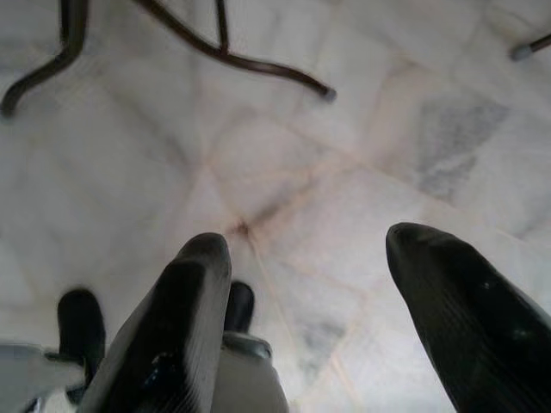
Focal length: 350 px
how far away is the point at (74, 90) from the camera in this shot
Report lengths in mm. 750 mm
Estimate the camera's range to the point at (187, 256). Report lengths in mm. 78 mm
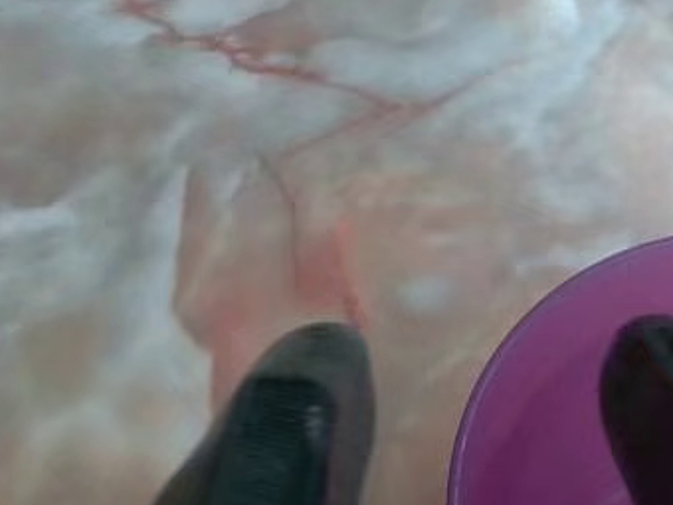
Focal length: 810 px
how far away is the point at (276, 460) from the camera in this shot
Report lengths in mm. 67 mm
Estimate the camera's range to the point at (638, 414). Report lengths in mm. 86 mm
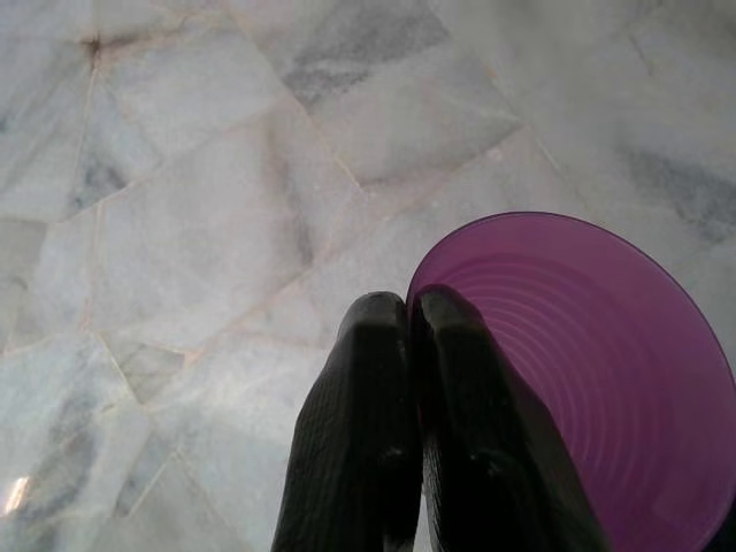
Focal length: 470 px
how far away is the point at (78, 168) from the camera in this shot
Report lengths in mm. 821 mm
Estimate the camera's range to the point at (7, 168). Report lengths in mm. 841 mm
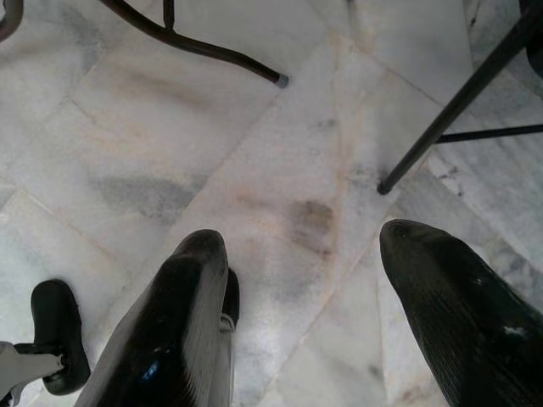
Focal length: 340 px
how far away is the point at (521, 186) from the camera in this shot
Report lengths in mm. 696 mm
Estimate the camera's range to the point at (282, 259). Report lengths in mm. 644 mm
